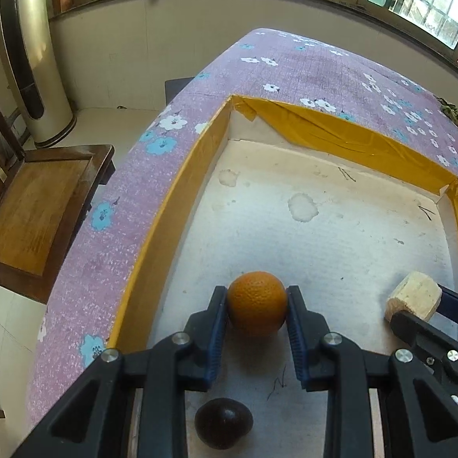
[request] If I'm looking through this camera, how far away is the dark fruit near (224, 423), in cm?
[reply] 8.0 cm
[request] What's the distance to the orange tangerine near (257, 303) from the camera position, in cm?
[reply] 10.0 cm
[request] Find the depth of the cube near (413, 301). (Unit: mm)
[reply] 117 mm
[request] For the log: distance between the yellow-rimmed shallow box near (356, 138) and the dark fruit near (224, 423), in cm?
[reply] 21.1 cm
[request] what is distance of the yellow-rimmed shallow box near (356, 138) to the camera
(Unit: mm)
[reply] 175 mm
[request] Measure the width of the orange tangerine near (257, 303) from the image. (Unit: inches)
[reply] 1.1 in
